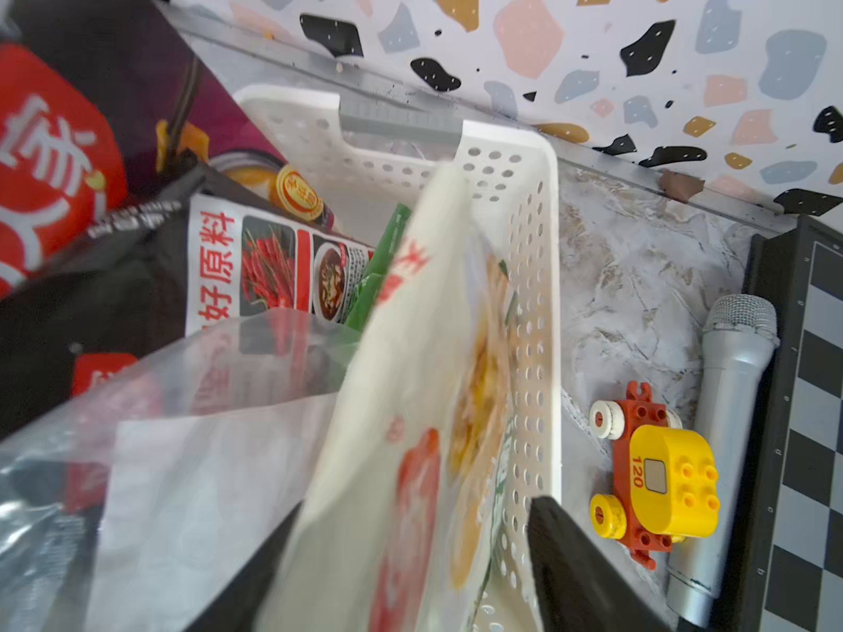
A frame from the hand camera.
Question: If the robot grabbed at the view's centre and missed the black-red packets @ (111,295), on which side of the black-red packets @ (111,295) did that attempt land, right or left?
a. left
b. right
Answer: b. right

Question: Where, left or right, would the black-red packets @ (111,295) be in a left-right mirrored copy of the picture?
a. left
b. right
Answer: b. right

